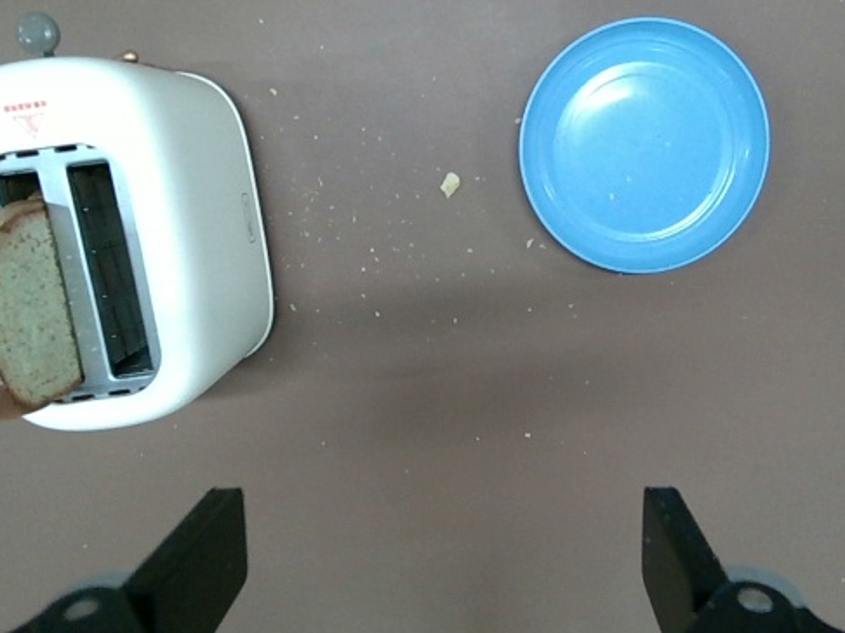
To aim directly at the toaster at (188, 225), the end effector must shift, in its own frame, up.
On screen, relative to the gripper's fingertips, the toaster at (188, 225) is higher.
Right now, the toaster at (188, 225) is 12.0 in from the gripper tips.
